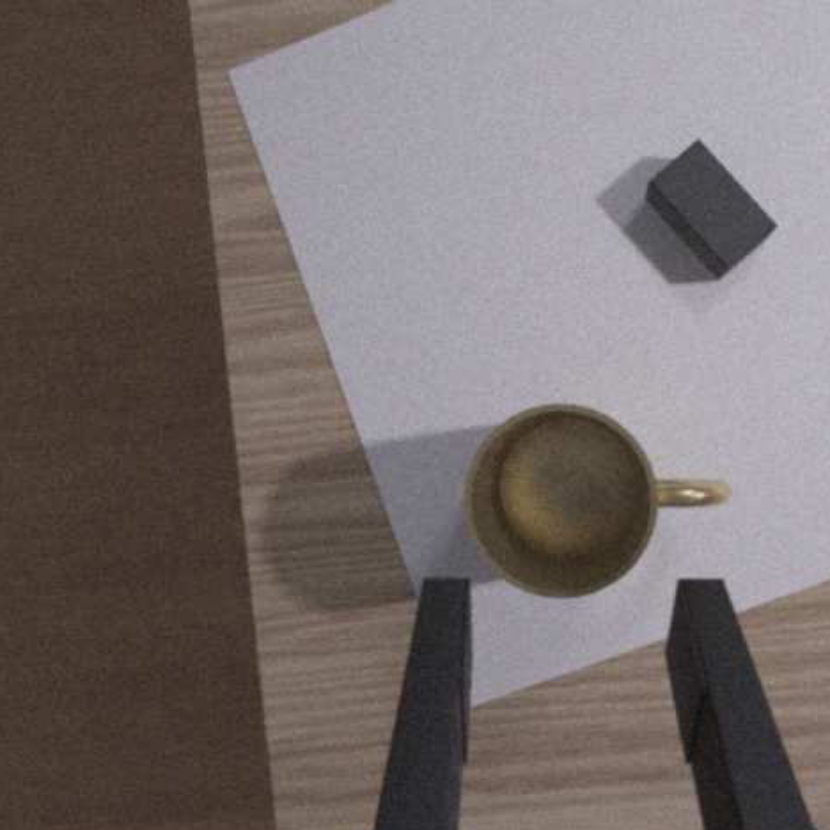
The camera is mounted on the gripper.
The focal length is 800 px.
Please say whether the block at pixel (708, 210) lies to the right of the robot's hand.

Yes.

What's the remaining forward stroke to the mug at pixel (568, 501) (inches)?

About 9.3 inches, forward only.

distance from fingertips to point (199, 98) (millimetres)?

roughly 433 millimetres

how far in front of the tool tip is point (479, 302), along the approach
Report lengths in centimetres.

30.7 centimetres or so.

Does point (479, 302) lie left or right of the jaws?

Hmm, left.

